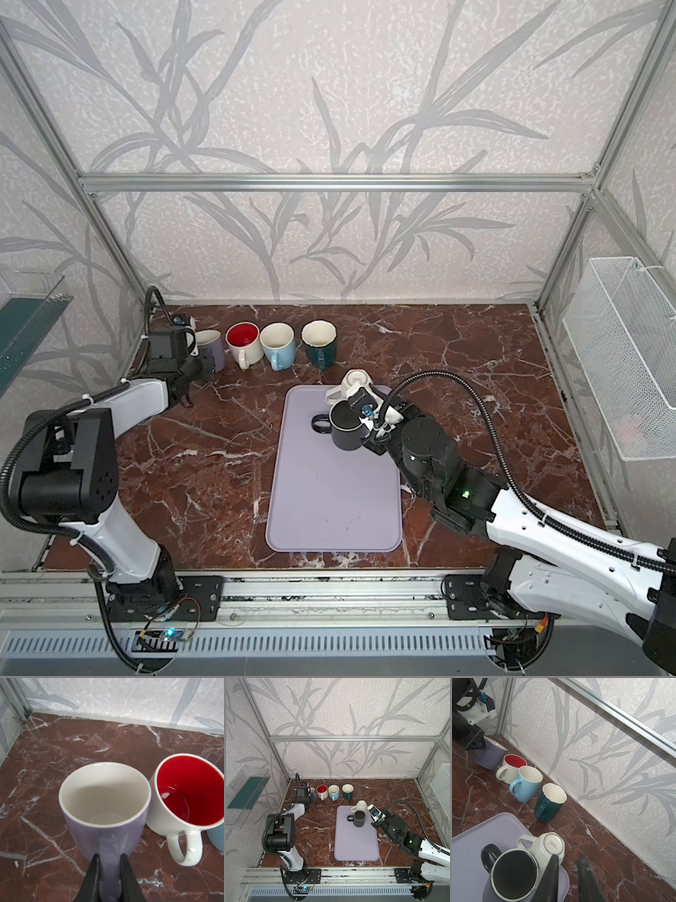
My fingers reach the dark navy mug at 513,874 once I move 0.089 m left, 0.145 m down and 0.079 m forward.
Looking down the gripper's axis, the fingertips are behind the white mug at 552,845 by 0.143 m.
The lateral shift required before the jaws line up with the white mug at 552,845 is 0.028 m left.
